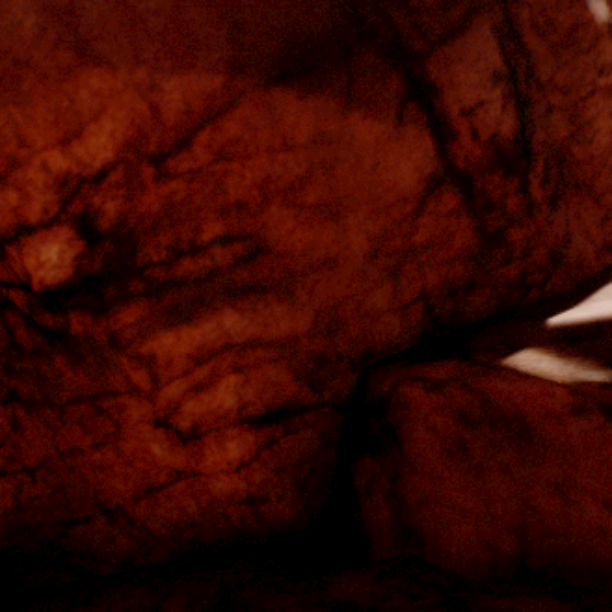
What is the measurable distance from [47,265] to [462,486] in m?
3.83

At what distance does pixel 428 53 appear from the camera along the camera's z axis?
523 centimetres

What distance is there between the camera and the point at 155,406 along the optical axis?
5410 millimetres

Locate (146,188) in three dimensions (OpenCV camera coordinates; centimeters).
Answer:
(-127, -91, 477)

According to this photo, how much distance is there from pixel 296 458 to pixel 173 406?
1352mm

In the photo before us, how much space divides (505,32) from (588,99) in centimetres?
159

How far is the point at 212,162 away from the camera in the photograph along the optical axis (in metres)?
4.80

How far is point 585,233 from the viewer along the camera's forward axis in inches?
252

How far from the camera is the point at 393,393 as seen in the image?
5.28 meters

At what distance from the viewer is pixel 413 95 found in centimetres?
527

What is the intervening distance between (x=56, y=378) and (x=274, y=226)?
103 inches

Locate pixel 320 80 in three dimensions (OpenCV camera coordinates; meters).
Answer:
(0.12, -1.81, 4.97)

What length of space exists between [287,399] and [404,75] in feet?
9.97

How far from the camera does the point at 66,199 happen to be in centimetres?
482

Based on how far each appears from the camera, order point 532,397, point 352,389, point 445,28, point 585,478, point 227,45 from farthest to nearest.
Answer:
point 352,389 → point 445,28 → point 227,45 → point 532,397 → point 585,478

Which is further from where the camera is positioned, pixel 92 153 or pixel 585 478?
pixel 92 153

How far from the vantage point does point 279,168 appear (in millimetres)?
4950

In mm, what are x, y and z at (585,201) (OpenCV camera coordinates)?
(2956, -1082, 6424)

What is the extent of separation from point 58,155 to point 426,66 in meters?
3.15

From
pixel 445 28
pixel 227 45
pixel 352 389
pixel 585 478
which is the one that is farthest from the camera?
pixel 352 389

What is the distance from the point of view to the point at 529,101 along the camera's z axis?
5912mm

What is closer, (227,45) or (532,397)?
(532,397)

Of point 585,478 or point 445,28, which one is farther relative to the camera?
point 445,28
